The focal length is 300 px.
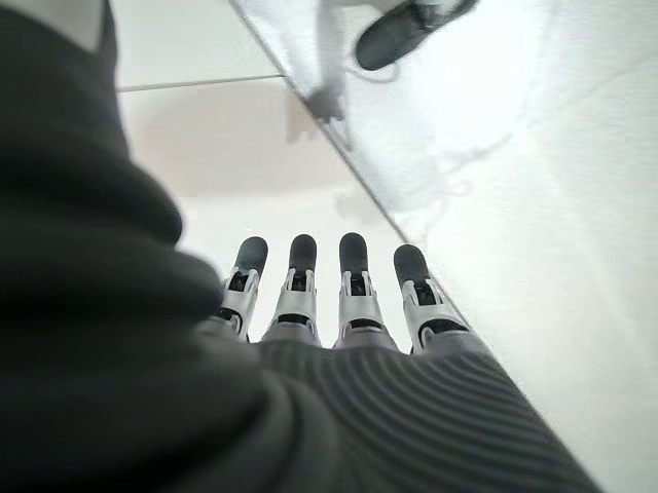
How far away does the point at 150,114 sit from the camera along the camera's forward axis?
210mm

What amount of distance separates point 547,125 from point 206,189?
482 millimetres

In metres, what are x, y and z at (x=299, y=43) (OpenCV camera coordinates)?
(-0.006, -0.315, 0.466)

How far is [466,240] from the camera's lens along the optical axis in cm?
52.6

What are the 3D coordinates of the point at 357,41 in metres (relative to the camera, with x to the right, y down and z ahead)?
(0.078, -0.301, 0.442)

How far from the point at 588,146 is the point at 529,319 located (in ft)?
0.992

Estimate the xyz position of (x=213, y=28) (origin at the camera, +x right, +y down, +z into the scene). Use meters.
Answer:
(-0.098, -0.242, 0.332)

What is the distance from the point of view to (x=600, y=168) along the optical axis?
430 mm

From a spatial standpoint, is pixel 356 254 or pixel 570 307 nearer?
pixel 356 254

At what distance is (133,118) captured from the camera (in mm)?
197

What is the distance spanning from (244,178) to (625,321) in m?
0.673

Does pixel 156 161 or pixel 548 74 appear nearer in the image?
pixel 156 161

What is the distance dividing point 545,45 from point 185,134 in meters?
0.470

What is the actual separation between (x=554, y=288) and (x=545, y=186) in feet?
0.598

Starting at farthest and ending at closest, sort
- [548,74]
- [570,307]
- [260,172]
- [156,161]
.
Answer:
[570,307], [548,74], [260,172], [156,161]

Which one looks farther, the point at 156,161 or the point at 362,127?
the point at 362,127

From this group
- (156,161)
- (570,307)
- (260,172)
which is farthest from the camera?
(570,307)

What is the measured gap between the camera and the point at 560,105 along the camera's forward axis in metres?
0.413

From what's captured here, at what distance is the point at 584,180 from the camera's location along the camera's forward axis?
442 mm

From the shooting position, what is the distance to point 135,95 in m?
0.208

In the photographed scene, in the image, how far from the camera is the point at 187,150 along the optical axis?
0.732ft

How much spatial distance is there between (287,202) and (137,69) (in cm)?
15.2

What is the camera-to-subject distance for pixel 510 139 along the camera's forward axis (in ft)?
1.467
